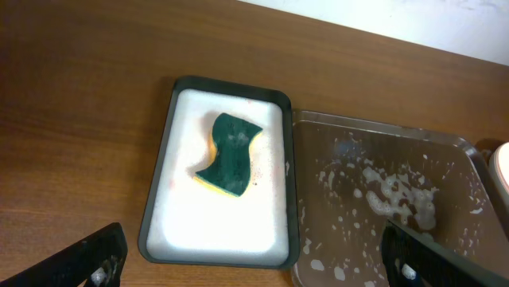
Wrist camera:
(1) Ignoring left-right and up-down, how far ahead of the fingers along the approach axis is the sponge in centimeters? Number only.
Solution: 24.6
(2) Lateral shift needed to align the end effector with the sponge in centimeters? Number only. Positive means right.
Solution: -3.6
